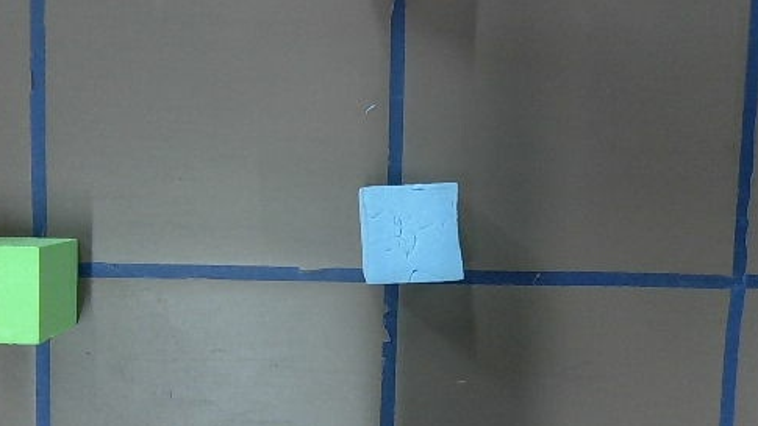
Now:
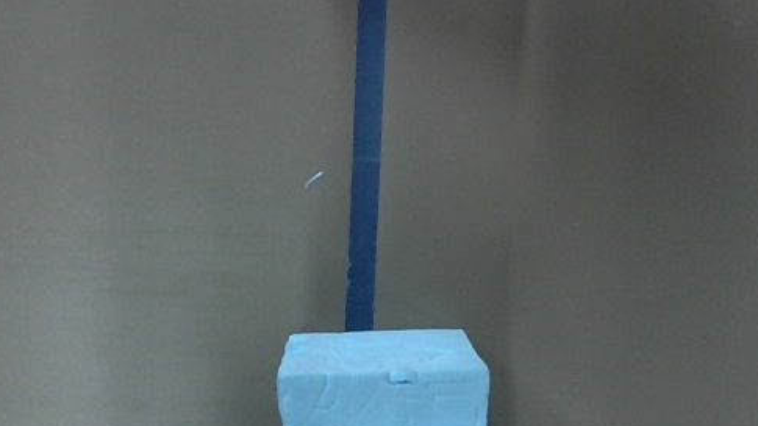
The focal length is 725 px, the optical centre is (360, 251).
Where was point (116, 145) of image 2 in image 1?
[270, 94]
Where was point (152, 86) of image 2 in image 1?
[288, 64]
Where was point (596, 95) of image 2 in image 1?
[512, 62]
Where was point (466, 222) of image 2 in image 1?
[448, 128]
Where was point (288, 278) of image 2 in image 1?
[358, 160]
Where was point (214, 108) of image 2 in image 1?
[319, 74]
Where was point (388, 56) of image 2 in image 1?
[406, 45]
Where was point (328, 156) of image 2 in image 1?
[377, 97]
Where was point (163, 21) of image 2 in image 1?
[293, 31]
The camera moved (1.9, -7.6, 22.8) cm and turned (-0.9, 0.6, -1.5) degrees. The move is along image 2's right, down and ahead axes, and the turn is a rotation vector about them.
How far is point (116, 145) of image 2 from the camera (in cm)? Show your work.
Match in image 1: (270, 94)
Lens distortion: small
Corrected for the turn = (270, 94) rotated by (0.9, -0.6, 1.5) degrees = (266, 79)
Parallax in x = 266 - 116 = 150 px
Pixels from centre = 266 - 360 = -94 px
Depth = (focal length · move right - pixels from centre · move ahead) / parallax = (725 · 1.9 - (-94) · 22.8) / 150 = (1377.5 - (-2143.2)) / 150 = 3520.7 / 150 = 23.5 cm
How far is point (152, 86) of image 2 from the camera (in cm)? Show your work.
Match in image 1: (288, 64)
Lens distortion: small
Corrected for the turn = (288, 64) rotated by (0.9, -0.6, 1.5) degrees = (285, 50)
Parallax in x = 285 - 152 = 133 px
Pixels from centre = 285 - 360 = -75 px
Depth = (focal length · move right - pixels from centre · move ahead) / parallax = (725 · 1.9 - (-75) · 22.8) / 133 = (1377.5 - (-1710)) / 133 = 3087.5 / 133 = 23.2 cm
